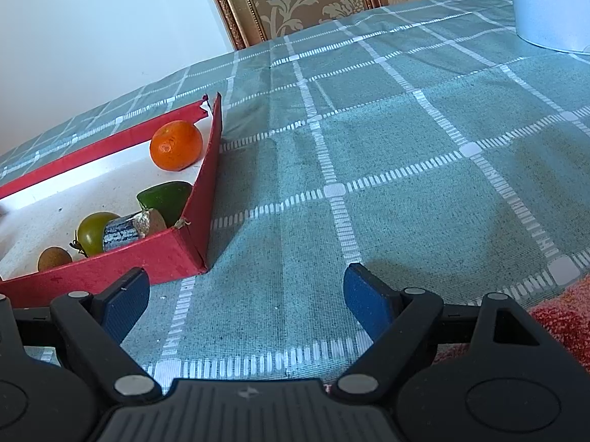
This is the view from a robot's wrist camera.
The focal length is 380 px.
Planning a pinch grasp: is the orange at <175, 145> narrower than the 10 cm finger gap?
Yes.
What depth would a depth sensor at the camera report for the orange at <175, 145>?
30.5 cm from the camera.
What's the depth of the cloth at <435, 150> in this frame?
I'd estimate 22.0 cm.
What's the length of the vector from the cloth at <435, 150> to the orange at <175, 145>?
Somewhere around 19.7 cm.
